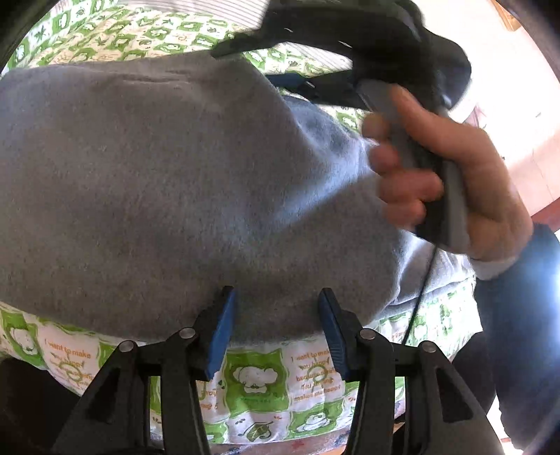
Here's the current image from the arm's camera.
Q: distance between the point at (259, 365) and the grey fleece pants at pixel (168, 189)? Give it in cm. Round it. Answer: About 11 centimeters
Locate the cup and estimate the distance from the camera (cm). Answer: No cup in view, so I can't say.
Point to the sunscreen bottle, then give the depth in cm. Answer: There isn't a sunscreen bottle in this view.
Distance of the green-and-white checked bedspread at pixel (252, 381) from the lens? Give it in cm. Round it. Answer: About 10 centimeters
